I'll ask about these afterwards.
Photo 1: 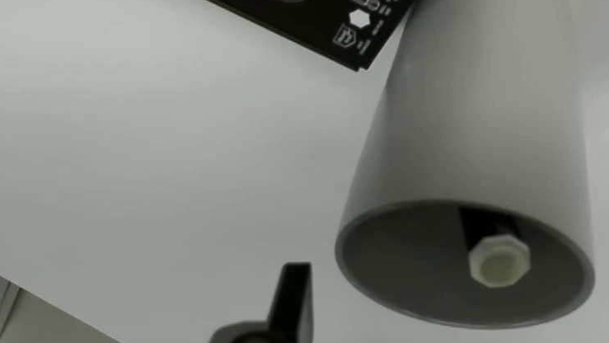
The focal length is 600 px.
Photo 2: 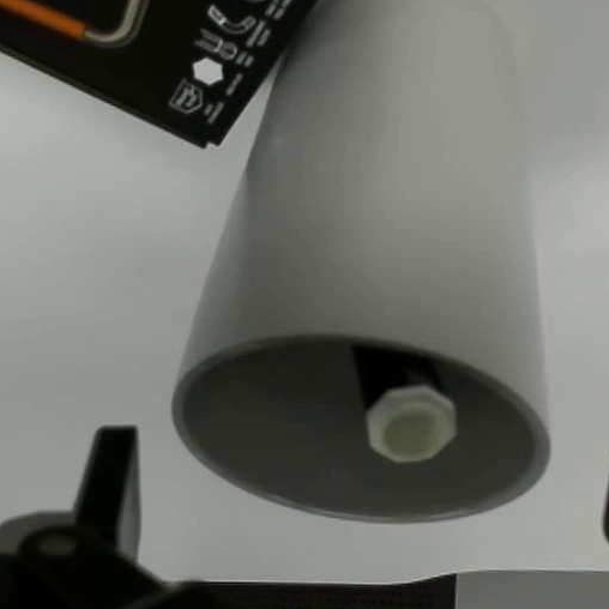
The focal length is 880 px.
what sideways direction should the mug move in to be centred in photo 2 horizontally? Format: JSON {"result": "left"}
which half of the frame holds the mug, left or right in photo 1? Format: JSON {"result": "right"}
